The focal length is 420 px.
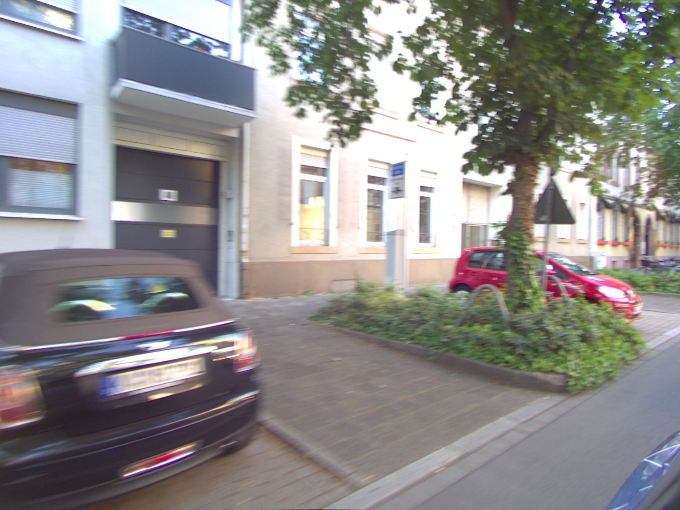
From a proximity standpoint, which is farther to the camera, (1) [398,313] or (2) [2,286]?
(1) [398,313]

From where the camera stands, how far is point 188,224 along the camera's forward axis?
915 centimetres

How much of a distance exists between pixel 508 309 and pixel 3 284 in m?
5.22

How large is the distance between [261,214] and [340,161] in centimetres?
287

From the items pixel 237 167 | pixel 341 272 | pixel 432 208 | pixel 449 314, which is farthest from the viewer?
pixel 432 208

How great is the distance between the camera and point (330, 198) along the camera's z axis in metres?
11.2

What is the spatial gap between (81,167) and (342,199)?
246 inches

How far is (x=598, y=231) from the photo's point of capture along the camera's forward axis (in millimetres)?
24462

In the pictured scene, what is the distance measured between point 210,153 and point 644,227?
3273cm

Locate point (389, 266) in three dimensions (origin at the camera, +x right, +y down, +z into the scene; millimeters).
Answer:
(1034, 242, 8997)

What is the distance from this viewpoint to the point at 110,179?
754 cm

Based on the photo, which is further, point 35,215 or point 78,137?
point 78,137

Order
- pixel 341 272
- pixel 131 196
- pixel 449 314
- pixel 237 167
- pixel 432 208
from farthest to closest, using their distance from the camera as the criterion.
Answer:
pixel 432 208, pixel 341 272, pixel 237 167, pixel 131 196, pixel 449 314

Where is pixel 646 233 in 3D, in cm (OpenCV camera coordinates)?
(2168, -146, 3106)

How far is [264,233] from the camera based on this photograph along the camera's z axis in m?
9.79

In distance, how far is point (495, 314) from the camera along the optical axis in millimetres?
5868

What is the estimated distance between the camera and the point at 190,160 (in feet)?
30.2

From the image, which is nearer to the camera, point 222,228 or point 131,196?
point 131,196

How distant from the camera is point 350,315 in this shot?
7396mm

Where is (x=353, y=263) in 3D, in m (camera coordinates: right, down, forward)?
(0.37, 0.22, 11.67)

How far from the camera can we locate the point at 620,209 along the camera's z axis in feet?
89.5

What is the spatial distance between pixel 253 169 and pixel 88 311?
6.18 meters

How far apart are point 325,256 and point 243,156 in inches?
130
